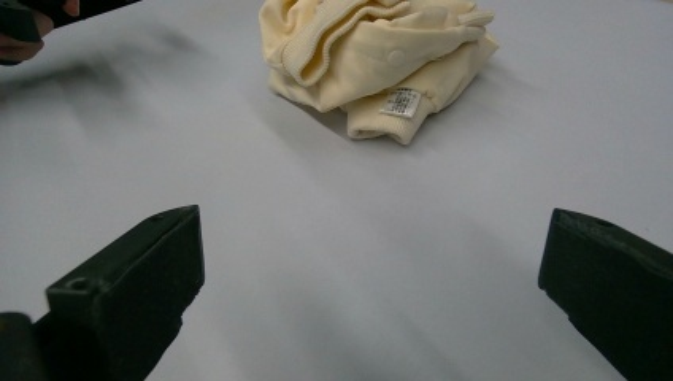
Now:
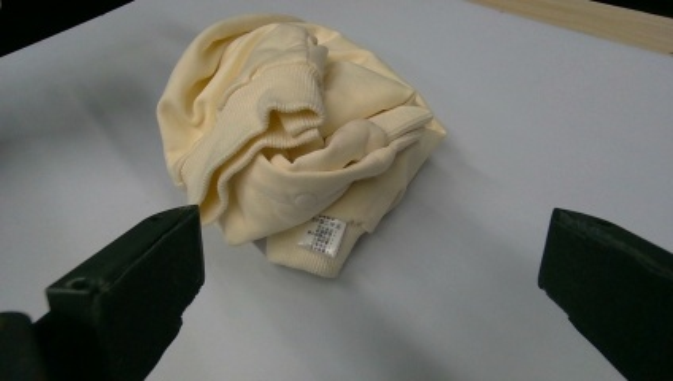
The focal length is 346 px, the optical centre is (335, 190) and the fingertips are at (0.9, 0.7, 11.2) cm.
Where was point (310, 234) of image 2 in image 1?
[390, 103]
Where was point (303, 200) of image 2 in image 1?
[395, 56]
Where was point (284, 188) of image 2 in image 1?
[382, 43]
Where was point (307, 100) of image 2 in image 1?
out of view
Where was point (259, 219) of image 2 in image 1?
[354, 80]
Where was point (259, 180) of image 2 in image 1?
[360, 39]
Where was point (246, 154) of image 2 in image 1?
[351, 19]
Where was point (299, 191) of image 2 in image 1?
[393, 46]
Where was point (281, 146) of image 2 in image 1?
[380, 14]
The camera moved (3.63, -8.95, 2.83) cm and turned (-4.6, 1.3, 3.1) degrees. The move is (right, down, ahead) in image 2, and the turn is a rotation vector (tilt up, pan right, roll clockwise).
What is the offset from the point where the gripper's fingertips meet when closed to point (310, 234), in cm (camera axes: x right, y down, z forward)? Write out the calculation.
In image 1: (390, 103)
Lens distortion: small
With the camera's turn undone = (390, 103) rotated by (4.6, -1.3, -3.1) degrees = (378, 70)
Shift in y = 70 - 234 = -164 px
Pixels from centre = 70 - 190 = -120 px
Depth = (focal length * move down - pixels from centre * move ahead) / shift = (346 * (-8.95) - (-120) * 2.83) / (-164) = (-3096.7 - (-339.6)) / (-164) = -2757.1 / (-164) = 16.8 cm
Right of the camera = (x - centre x) * depth / focal length = (310 - 335) * 16.8 / 346 = -1.2 cm
Down from the camera = (y - centre y) * depth / focal length = (234 - 190) * 16.8 / 346 = 2.1 cm
From the fingertips = (right, down, depth) - fingertips = (-1.2, 2.1, 16.8) - (0.9, 0.7, 11.2) = (-2.1, 1.4, 5.6) cm
Between the fingers? no
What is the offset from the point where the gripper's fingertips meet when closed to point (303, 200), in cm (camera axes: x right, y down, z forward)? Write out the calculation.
In image 1: (395, 56)
Lens distortion: small
With the camera's turn undone = (395, 56) rotated by (4.6, -1.3, -3.1) degrees = (381, 21)
Shift in y = 21 - 200 = -179 px
Pixels from centre = 21 - 190 = -169 px
Depth = (focal length * move down - pixels from centre * move ahead) / shift = (346 * (-8.95) - (-169) * 2.83) / (-179) = (-3096.7 - (-478.27)) / (-179) = -2618.43 / (-179) = 14.6 cm
Right of the camera = (x - centre x) * depth / focal length = (303 - 335) * 14.6 / 346 = -1.4 cm
Down from the camera = (y - centre y) * depth / focal length = (200 - 190) * 14.6 / 346 = 0.4 cm
From the fingertips = (right, down, depth) - fingertips = (-1.4, 0.4, 14.6) - (0.9, 0.7, 11.2) = (-2.3, -0.3, 3.4) cm
Between the fingers? no
